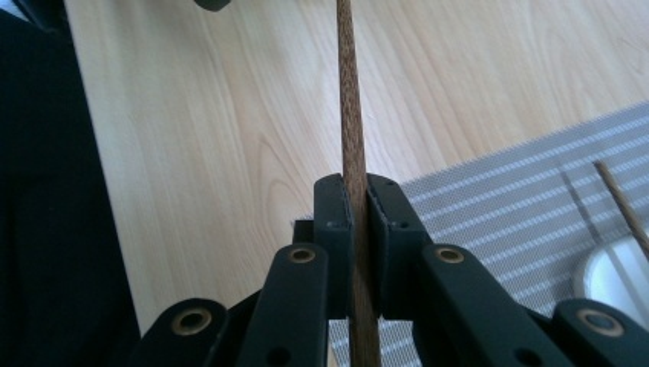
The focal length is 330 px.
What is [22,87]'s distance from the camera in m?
0.237

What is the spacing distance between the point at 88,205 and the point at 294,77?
0.161 meters

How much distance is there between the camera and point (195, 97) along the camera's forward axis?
0.221 metres

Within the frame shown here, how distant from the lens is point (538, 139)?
0.229m

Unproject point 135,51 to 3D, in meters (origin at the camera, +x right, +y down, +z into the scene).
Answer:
(-0.129, -0.090, 0.227)

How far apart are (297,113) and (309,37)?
0.060m

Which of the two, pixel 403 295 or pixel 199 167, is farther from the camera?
pixel 199 167

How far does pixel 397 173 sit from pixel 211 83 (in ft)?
0.452

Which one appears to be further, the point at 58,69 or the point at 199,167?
the point at 58,69

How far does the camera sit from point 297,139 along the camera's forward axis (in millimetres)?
218

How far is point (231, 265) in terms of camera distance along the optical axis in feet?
0.648

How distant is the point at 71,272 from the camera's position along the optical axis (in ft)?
0.676

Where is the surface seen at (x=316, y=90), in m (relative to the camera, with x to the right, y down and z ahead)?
(-0.005, -0.063, 0.227)

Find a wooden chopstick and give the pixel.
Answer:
(354, 115)

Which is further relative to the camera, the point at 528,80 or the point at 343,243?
the point at 528,80

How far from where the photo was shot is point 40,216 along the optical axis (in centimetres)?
21.0

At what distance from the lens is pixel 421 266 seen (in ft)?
0.228

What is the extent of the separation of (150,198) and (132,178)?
0.018 meters
